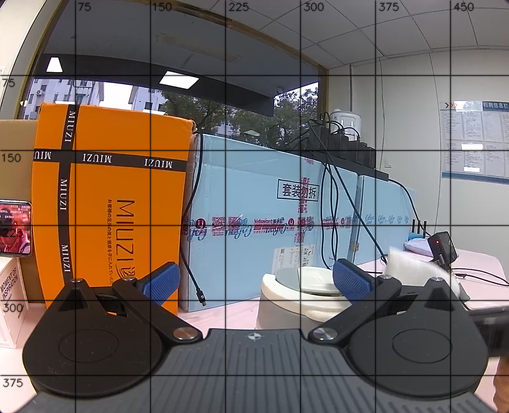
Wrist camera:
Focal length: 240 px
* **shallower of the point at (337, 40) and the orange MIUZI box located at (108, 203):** The orange MIUZI box located at (108, 203)
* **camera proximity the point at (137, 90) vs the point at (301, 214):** The point at (301, 214)
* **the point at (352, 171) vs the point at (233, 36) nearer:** The point at (352, 171)
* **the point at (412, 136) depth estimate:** 6.9 feet
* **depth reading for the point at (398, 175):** 7.4 feet
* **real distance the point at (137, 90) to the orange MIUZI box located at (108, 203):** 12.6 feet
